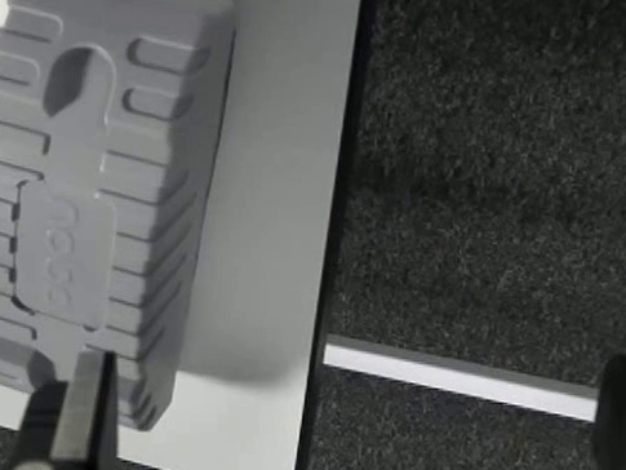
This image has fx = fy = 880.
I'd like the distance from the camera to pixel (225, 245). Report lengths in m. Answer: 0.285m or so.
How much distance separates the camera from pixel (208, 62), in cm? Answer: 23.0cm, roughly.
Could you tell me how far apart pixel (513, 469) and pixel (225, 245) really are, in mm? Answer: I get 984mm.
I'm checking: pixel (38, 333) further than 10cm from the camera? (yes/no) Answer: yes
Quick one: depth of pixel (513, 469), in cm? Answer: I'd estimate 117.8cm.
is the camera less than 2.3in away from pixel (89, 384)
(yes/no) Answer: no
